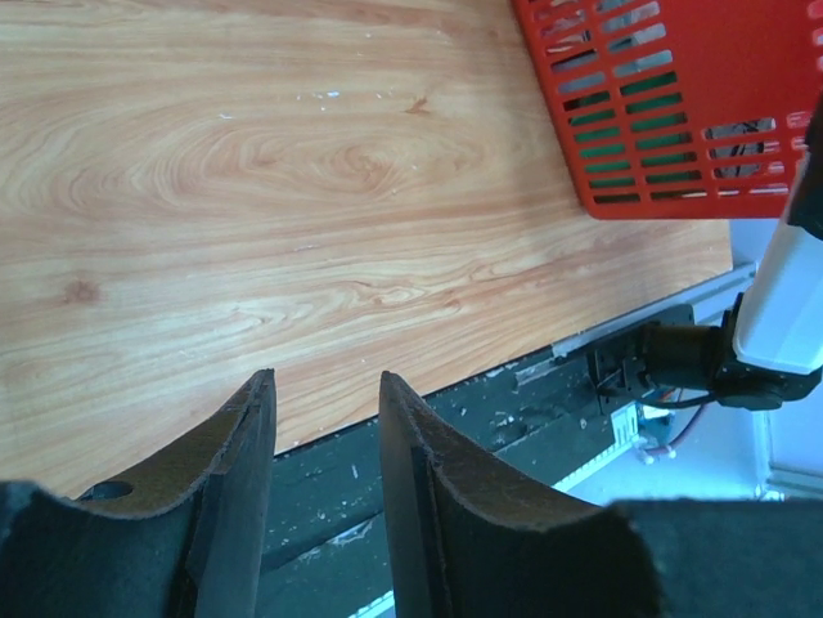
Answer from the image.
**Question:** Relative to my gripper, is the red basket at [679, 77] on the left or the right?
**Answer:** Right

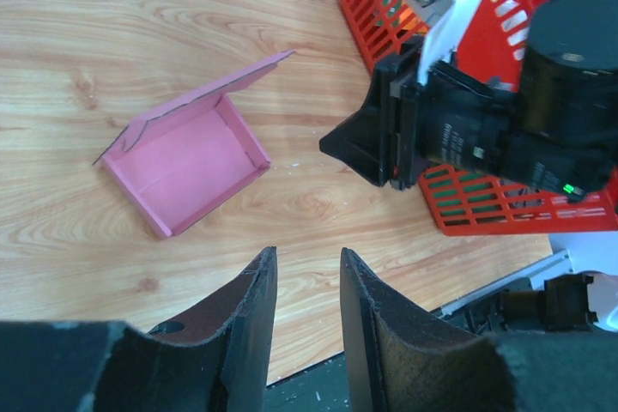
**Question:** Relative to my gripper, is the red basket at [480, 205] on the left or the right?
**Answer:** Right

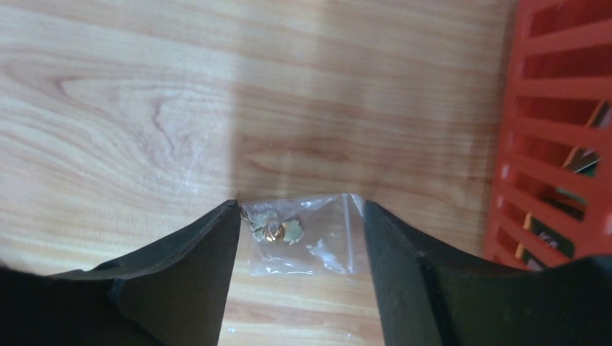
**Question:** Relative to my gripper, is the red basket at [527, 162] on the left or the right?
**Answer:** Right

